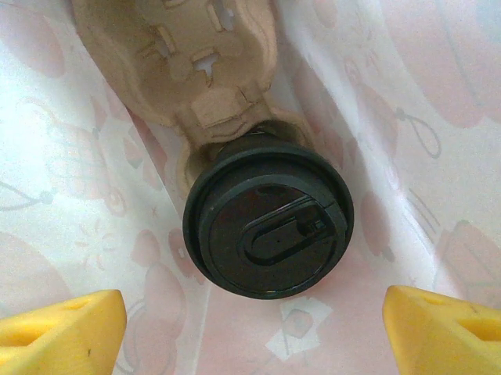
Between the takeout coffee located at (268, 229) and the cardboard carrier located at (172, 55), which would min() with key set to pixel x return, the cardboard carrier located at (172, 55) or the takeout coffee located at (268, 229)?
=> the cardboard carrier
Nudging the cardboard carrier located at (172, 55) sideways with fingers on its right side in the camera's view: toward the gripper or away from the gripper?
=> away from the gripper
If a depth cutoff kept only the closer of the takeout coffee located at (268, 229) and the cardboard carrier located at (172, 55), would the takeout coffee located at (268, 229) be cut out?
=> no
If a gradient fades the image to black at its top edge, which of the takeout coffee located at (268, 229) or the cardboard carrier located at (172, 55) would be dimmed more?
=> the cardboard carrier
